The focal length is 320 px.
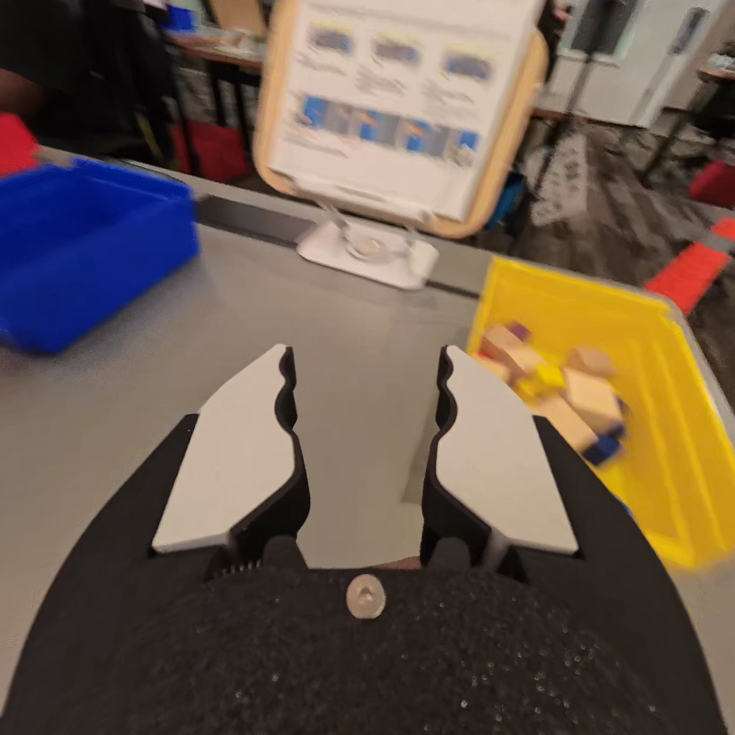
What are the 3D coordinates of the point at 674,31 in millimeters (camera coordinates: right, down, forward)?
(3942, -4313, 4228)

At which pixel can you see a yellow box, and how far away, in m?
(661, 404), 0.331 m

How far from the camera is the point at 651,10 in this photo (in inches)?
164.17

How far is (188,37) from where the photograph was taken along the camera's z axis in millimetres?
2192

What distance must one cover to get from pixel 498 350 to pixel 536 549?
1.228 feet

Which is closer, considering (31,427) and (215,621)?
(215,621)

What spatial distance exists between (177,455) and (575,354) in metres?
0.463

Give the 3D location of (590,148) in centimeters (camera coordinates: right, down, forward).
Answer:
(278.1, -272.4, 408.2)

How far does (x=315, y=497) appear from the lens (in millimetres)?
299

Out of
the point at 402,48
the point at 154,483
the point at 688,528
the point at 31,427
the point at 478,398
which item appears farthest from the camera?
the point at 402,48

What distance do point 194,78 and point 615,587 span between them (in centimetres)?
466.1

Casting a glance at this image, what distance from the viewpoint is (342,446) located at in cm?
33.7

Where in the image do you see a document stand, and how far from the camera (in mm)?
[397, 112], 418 mm

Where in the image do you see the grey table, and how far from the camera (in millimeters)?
(317, 312), 478 millimeters

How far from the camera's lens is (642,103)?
15.602 feet

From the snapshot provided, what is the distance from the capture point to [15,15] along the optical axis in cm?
83.6

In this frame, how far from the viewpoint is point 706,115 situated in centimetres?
329.2

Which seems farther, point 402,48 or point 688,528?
point 402,48

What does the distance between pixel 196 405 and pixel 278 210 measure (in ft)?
1.622

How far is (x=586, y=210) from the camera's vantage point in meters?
2.693
